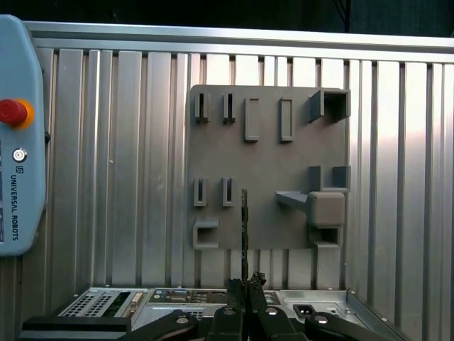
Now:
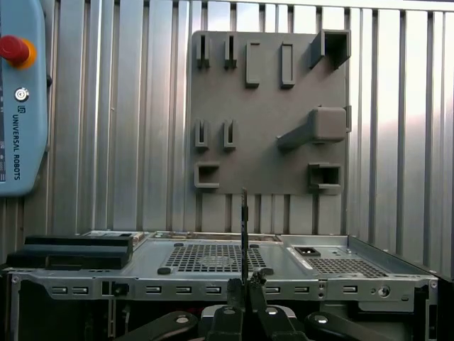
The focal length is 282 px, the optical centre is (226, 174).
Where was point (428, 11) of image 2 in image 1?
[427, 63]
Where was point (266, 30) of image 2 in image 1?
[265, 83]
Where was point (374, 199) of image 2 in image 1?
[373, 252]
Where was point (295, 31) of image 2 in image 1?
[294, 84]
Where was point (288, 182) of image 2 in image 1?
[287, 237]
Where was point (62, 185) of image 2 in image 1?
[60, 240]
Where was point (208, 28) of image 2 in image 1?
[207, 80]
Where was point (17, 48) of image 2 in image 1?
[15, 111]
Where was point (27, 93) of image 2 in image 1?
[25, 153]
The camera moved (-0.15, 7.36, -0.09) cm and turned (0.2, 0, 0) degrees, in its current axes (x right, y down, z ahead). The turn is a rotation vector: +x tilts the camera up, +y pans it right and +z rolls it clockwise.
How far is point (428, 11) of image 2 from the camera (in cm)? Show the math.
Same point in image 1: (427, 63)
Lens distortion: small
Without the rotation = (427, 63) rotated by (-0.2, 0, 0) degrees = (427, 64)
Shift in y = 64 - 11 = 53 px
Pixels from centre = 64 - 174 = -110 px
Depth = (focal length × move down - pixels from centre × move ahead) / shift = (282 × 7.36 - (-110) × (-0.09)) / 53 = (2075.52 - 9.9) / 53 = 2065.62 / 53 = 39.0 cm
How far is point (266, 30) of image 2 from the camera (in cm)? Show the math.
Same point in image 1: (265, 83)
Lens distortion: small
Without the rotation = (265, 83) rotated by (-0.2, 0, 0) degrees = (265, 84)
Shift in y = 84 - 30 = 54 px
Pixels from centre = 84 - 174 = -90 px
Depth = (focal length × move down - pixels from centre × move ahead) / shift = (282 × 7.36 - (-90) × (-0.09)) / 54 = (2075.52 - 8.1) / 54 = 2067.42 / 54 = 38.3 cm
